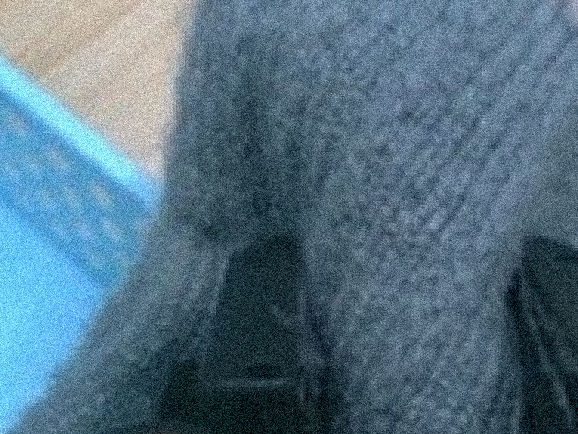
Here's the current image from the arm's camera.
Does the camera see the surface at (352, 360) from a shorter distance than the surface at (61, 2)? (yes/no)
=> yes
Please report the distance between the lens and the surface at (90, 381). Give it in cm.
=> The camera is 11.5 centimeters from the surface at (90, 381).
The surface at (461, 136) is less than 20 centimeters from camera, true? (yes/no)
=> yes
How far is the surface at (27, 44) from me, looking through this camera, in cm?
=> Roughly 33.7 centimeters.
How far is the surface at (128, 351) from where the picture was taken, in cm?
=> 11.5 centimeters from the camera.
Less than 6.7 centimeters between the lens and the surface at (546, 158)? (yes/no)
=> no
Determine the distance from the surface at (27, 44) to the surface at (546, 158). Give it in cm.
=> That's roughly 27.0 centimeters.
